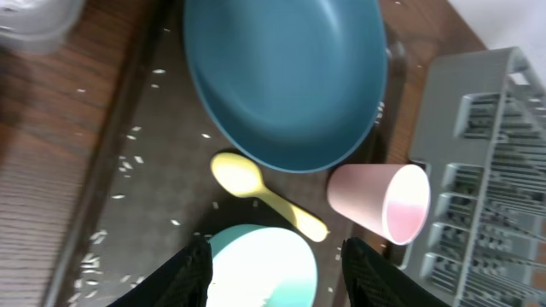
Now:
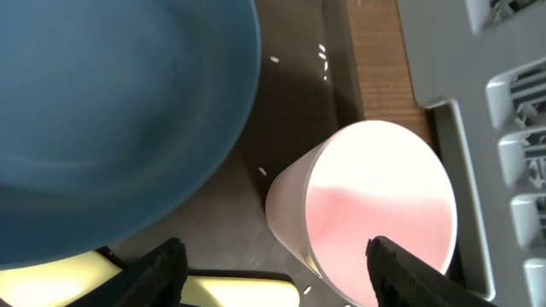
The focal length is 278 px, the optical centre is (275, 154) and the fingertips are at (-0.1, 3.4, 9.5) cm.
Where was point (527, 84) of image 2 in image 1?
[465, 172]
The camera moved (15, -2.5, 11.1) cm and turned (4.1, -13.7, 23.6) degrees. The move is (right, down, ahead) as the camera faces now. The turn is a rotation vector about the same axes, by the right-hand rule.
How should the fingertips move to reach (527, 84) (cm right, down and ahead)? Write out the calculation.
Match in image 1: (465, 172)
Lens distortion: small
Without the rotation = (465, 172) rotated by (-4.1, 13.7, -23.6) degrees = (574, 87)
Parallax in x = 574 − 527 = 47 px
Pixels from centre = 574 − 275 = 299 px
Depth = (focal length × move right − pixels from centre × move ahead) / parallax = (278 × 15 − 299 × 11.1) / 47 = (4170 − 3318.9) / 47 = 851.1 / 47 = 18.1 cm
Right of the camera ≈ 16.7 cm
Down from the camera ≈ -4.6 cm
Offset = (right, down, depth) − fingertips = (16.7, -4.6, 18.1) − (-0.1, 3.4, 9.5) = (16.8, -8.0, 8.6) cm
Would closing now pinch that exact spot? no
